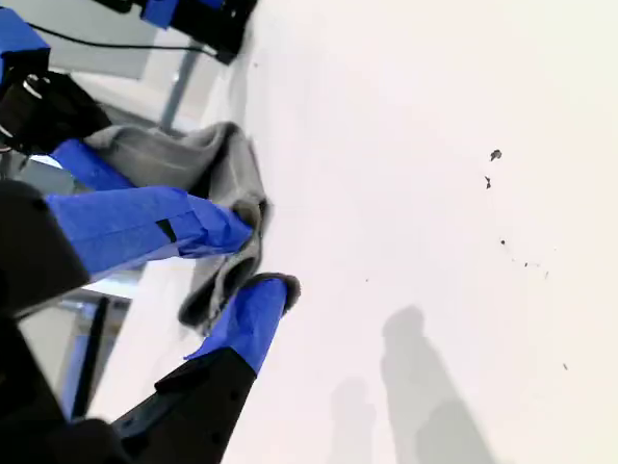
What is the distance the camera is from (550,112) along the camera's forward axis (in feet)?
0.437

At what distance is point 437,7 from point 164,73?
2.008 meters

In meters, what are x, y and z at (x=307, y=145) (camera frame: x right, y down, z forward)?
(-0.001, -0.055, 0.300)

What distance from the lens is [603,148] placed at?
0.114 m

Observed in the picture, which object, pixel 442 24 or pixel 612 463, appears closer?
pixel 612 463

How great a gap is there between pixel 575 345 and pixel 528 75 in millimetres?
85

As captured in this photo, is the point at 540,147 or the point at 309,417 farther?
the point at 309,417

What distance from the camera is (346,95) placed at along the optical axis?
0.882 ft

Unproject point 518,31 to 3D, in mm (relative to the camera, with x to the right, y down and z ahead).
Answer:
(70, -66, 156)

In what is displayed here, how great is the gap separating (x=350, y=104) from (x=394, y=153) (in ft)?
0.234

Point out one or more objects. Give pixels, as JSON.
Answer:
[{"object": "grey cloth", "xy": [177, 153]}]

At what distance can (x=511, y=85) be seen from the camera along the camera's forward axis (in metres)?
0.151

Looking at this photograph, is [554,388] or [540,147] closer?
[554,388]

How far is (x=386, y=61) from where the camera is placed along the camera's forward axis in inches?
9.35

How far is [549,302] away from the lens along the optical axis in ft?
0.373

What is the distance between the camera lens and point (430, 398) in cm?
13.8

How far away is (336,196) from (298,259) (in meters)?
0.042

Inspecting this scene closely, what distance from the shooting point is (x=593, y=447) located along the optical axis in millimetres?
94
